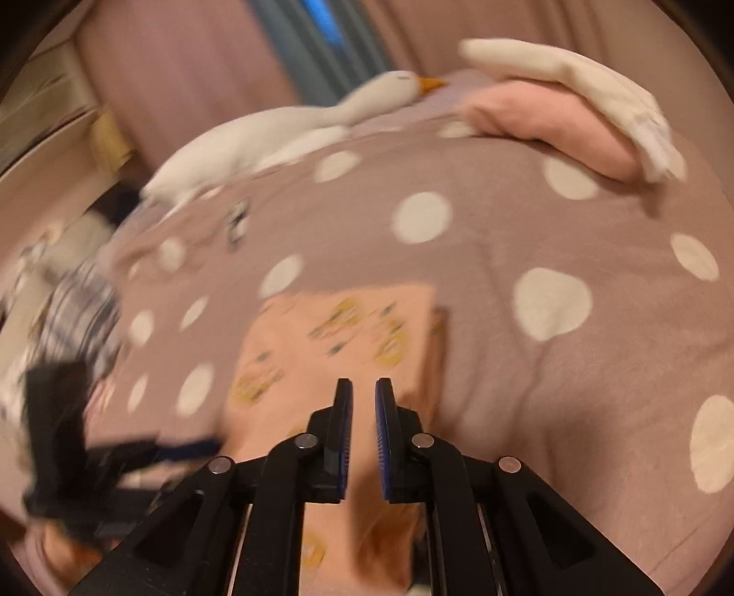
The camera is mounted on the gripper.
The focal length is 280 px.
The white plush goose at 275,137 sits 52.3 centimetres from the camera.
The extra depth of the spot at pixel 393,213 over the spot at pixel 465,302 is 10.3 centimetres.
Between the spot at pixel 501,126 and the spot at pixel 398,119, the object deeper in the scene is the spot at pixel 398,119.
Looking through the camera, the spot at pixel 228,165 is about 50.8 centimetres away.
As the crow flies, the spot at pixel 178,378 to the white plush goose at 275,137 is 53.1 centimetres.
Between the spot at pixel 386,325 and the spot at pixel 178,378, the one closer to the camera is the spot at pixel 386,325.
